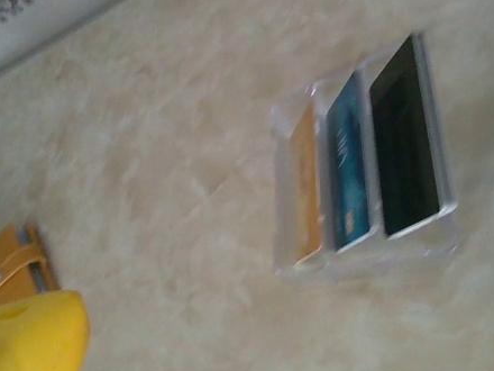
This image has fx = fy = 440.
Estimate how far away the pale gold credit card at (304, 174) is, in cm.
26.5
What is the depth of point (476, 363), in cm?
21.0
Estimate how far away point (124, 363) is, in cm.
32.7
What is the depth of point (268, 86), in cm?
34.2
